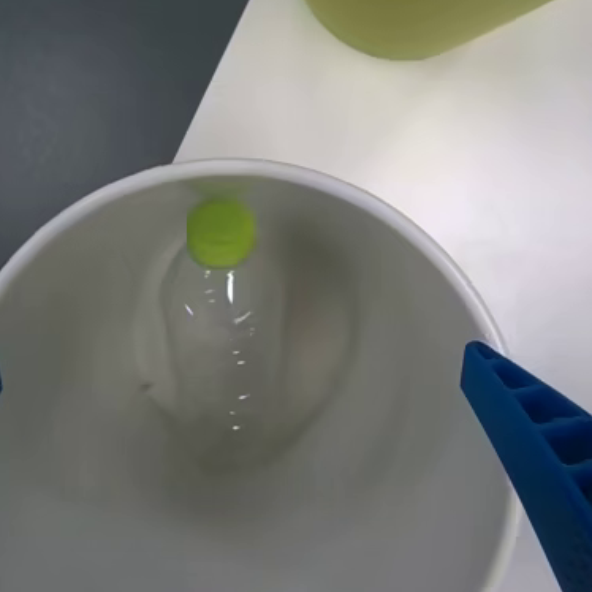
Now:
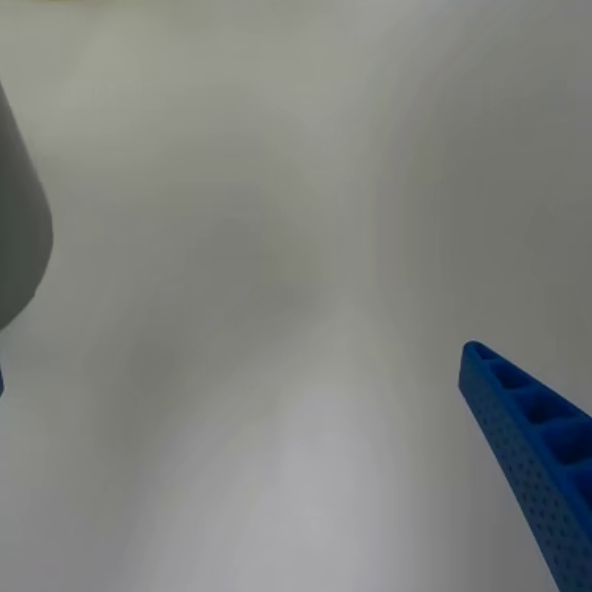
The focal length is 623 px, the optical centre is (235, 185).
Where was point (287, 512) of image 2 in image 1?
out of view
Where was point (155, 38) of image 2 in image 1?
[485, 137]
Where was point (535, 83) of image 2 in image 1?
out of view
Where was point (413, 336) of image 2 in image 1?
out of view
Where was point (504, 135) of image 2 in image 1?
out of view
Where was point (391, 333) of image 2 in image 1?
out of view
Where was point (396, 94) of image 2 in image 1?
out of view
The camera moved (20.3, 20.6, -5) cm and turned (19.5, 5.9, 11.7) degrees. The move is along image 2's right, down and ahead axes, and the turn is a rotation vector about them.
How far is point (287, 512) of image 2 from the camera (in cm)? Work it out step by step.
In image 1: out of view, so can't triangulate
Depth: about 37.5 cm
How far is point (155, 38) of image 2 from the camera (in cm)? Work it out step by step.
In image 1: (485, 137)
Lens distortion: small
With the camera's turn undone = (485, 137) rotated by (-19.5, -5.9, -11.7) degrees = (424, 306)
Disparity in x = 424 - 155 = 269 px
Pixels from centre = 424 - 235 = 189 px
Depth = (focal length * move right - pixels from centre * move ahead) / disparity = (623 * 20.3 - 189 * (-5)) / 269 = (12646.9 - (-945)) / 269 = 13591.9 / 269 = 50.5 cm
